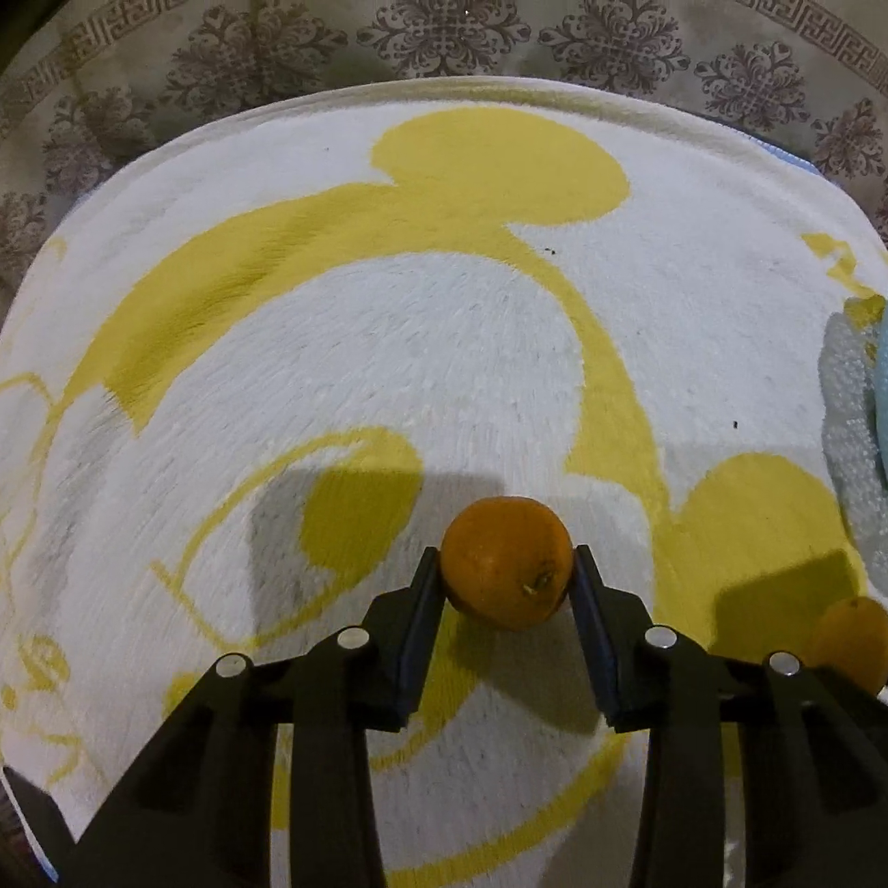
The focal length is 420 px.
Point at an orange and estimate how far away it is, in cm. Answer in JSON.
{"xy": [505, 556], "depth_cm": 10.3}
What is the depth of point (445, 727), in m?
0.125
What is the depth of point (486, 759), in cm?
12.3
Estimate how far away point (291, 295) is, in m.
0.162
